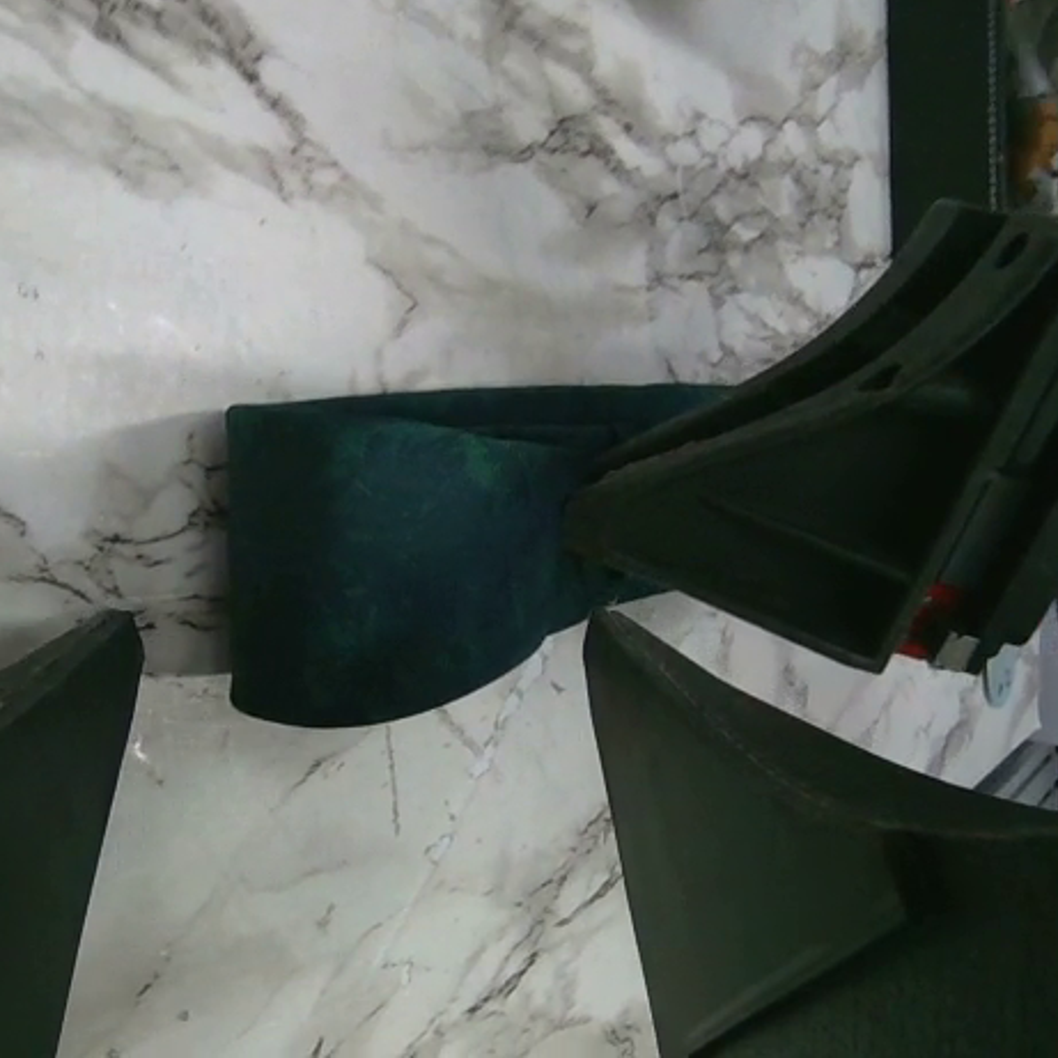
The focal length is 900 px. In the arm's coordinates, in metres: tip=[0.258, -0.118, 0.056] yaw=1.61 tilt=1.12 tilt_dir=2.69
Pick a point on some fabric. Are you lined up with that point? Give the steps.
Fabric: pixel (402, 570)
Where the gripper would land if lowered straight down: (259, 623)
Gap right in the picture ≈ 0.026 m
Gap up in the picture ≈ 0.010 m
Picture right, in the arm's axes = (cos(yaw), sin(yaw)) = (cos(1.61), sin(1.61)) = (-0.039, 0.999)
Picture up, in the arm's axes = (-sin(yaw), cos(yaw)) = (-0.999, -0.039)
Move = gap right × picture right + gap up × picture up = 0.026 × (-0.039, 0.999) + 0.010 × (-0.999, -0.039) = (-0.011, 0.026) m
New position = tip + move = (0.258, -0.118) + (-0.011, 0.026) = (0.247, -0.092) m
Length of the move = √((-0.011)² + 0.026²) = 0.028 m
Lined up (within 0.02 m)? 0.028 ≥ 0.02, so no
